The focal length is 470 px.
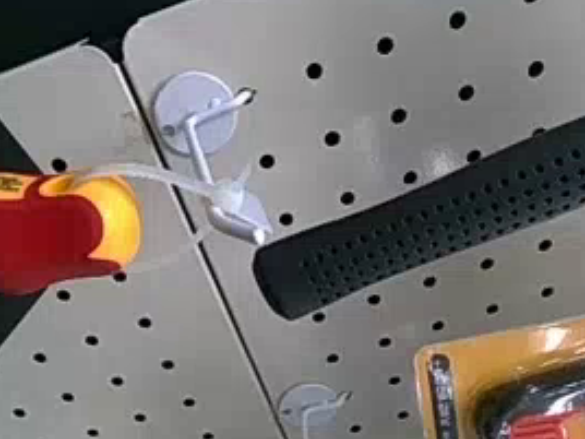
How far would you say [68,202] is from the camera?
114 millimetres

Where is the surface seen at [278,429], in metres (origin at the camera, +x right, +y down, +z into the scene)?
(-0.009, 0.123, 0.273)

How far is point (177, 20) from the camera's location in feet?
0.577

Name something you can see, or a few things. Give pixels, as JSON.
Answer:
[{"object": "white hook", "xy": [201, 156]}]

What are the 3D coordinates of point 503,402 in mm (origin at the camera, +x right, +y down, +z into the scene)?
(74, 65, 174)

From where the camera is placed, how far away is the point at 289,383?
0.846 feet

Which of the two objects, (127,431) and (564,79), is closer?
(564,79)

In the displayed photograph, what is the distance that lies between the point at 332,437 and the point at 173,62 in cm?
22.8

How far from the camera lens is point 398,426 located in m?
0.286

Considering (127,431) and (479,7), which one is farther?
(127,431)

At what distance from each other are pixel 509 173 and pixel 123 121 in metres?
0.140

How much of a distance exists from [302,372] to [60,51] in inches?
7.63

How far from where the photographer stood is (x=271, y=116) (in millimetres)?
196

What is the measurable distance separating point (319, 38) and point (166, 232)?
10.4 cm

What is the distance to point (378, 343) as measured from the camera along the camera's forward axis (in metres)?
0.258

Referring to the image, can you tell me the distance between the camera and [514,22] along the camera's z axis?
0.653ft

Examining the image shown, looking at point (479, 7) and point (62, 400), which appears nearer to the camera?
point (479, 7)

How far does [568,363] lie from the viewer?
17.8cm
